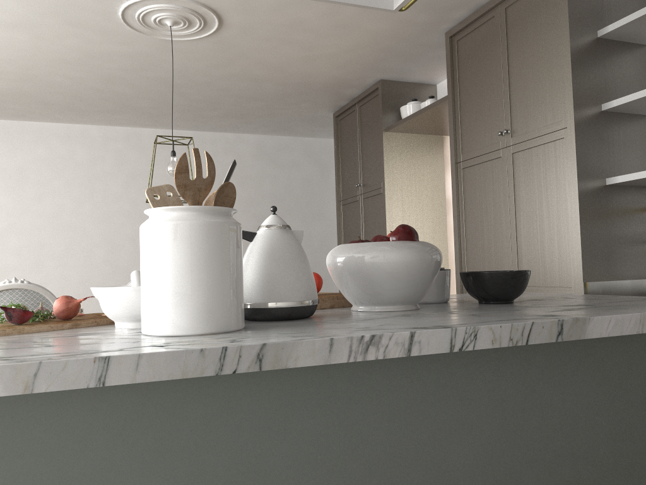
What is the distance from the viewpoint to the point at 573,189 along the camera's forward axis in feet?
8.94

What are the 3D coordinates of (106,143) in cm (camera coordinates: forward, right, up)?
(577, -223, 102)

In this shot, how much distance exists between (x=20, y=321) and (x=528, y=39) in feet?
9.48

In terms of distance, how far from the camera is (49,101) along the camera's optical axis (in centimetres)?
493

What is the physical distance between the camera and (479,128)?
11.3 feet

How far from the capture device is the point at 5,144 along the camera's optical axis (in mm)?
5434

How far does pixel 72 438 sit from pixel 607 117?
9.31ft

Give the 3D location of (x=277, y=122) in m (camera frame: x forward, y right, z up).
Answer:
(5.85, -0.48, 1.26)

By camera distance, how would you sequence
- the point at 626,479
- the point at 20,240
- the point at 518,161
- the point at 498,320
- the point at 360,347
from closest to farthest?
the point at 360,347, the point at 498,320, the point at 626,479, the point at 518,161, the point at 20,240

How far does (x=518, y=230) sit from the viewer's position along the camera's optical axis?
3140 millimetres

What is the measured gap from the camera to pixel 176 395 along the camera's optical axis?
0.81 metres

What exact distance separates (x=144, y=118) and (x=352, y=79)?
2.22 m

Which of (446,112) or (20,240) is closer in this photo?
(446,112)

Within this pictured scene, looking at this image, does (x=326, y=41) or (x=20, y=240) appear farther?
(x=20, y=240)

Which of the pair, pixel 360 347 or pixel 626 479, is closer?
pixel 360 347

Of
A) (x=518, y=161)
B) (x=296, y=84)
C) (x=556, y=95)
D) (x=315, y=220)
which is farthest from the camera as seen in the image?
(x=315, y=220)

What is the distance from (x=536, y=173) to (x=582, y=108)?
0.41 m

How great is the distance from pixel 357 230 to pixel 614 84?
269 cm

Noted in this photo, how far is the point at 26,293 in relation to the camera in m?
2.23

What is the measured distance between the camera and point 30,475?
741mm

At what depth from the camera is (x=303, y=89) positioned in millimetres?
4812

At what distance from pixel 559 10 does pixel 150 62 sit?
2.77m

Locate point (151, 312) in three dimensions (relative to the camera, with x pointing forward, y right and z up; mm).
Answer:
(905, -278, -113)
